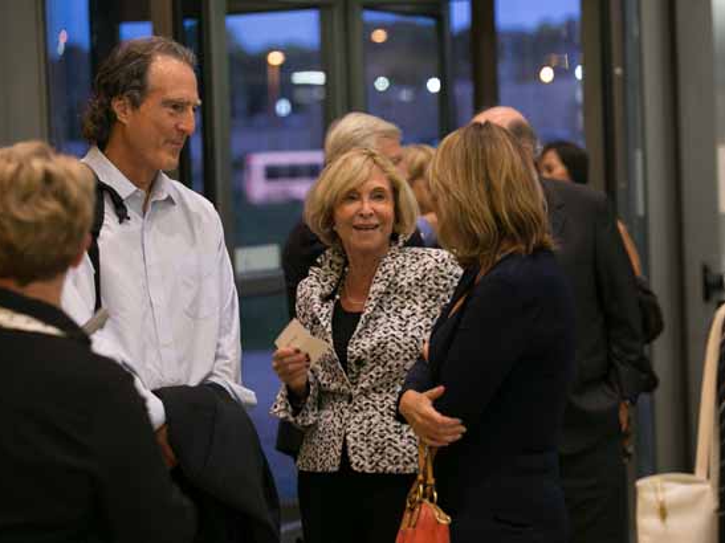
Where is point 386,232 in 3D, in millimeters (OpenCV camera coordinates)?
(68, -111, 6200)

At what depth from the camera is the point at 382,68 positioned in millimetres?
12018

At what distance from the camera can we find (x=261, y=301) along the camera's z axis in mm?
10692

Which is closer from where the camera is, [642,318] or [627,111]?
[642,318]

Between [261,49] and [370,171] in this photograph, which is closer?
[370,171]

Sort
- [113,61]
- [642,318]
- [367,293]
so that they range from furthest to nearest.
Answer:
[642,318] > [367,293] > [113,61]

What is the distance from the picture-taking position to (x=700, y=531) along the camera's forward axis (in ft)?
16.5

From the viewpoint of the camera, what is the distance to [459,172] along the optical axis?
509cm

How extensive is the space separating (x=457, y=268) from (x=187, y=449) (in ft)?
5.55

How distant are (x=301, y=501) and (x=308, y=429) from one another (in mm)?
220

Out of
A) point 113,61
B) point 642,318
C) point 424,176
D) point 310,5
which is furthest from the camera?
point 310,5

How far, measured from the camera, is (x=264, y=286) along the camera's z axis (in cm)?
1062

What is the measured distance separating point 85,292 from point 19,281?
135cm

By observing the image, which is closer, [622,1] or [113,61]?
[113,61]

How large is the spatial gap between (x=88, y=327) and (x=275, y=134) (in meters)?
7.04

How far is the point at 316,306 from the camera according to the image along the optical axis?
6.11m

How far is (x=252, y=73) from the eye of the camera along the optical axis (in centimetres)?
1125

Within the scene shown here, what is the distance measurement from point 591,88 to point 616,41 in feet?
1.11

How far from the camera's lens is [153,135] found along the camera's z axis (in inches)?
196

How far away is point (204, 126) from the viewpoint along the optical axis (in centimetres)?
826

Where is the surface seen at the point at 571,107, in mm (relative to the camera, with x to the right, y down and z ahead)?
(1183, -925, 12299)

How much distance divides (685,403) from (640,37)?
5.73 feet

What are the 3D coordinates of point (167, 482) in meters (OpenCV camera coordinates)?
(-0.30, 0.32, 3.35)
